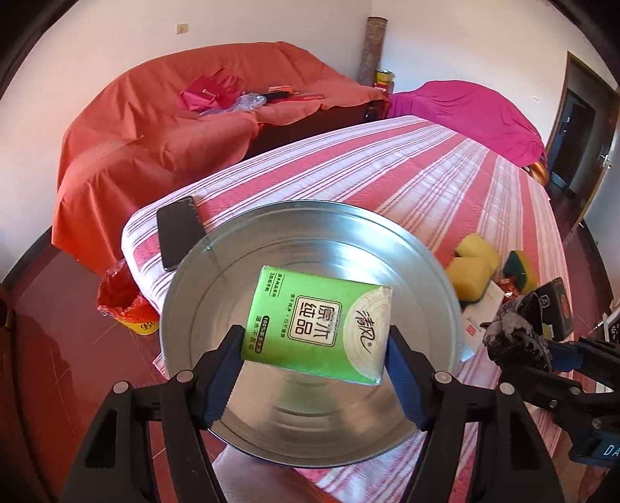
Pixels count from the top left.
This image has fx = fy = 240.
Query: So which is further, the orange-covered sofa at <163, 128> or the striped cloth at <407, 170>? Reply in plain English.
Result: That's the orange-covered sofa.
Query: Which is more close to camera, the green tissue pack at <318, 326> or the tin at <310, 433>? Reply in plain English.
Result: It looks like the green tissue pack is nearer.
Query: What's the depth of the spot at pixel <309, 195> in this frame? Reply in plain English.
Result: I'd say 39.7 cm.
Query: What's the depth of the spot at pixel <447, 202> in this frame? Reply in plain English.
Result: It's roughly 41.8 cm from the lens.
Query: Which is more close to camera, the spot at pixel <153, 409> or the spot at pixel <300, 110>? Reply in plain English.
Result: It looks like the spot at pixel <153, 409> is nearer.
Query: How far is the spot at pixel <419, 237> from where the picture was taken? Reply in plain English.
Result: Somewhere near 34.0 cm.
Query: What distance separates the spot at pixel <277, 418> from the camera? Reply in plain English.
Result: Somewhere near 17.6 cm.
